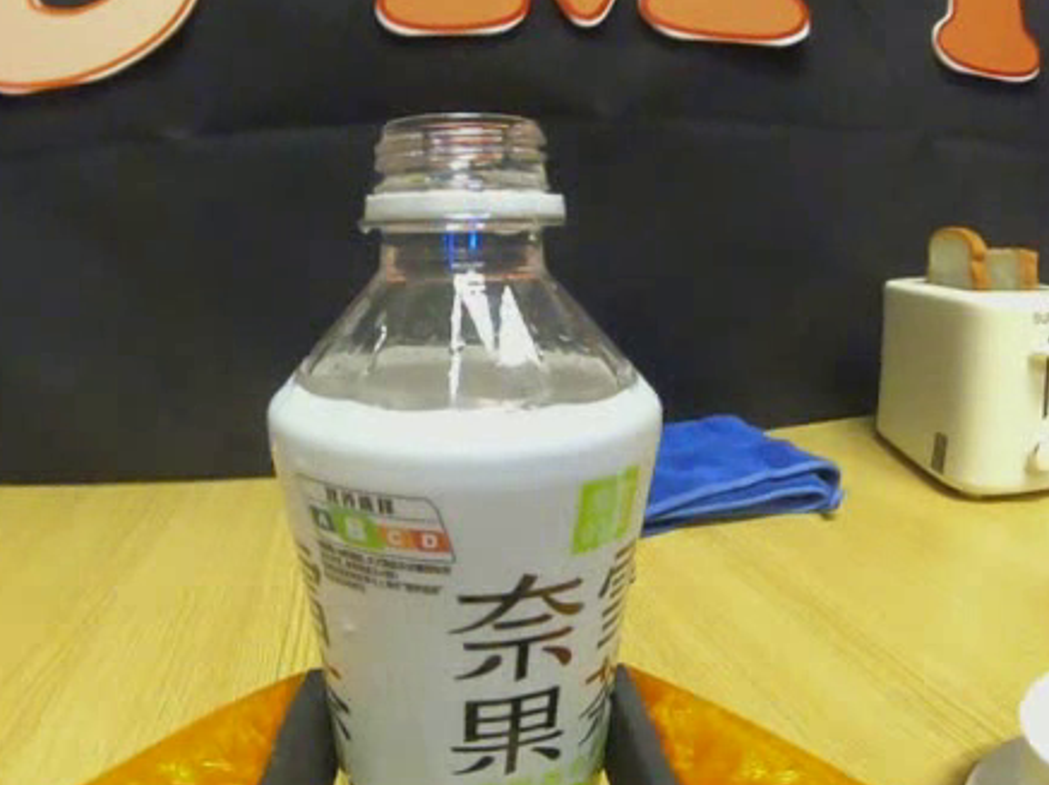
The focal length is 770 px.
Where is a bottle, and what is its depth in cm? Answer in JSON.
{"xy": [469, 416], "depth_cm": 9.1}
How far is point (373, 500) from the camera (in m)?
0.093
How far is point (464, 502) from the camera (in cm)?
9.1
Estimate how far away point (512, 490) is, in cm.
9.0
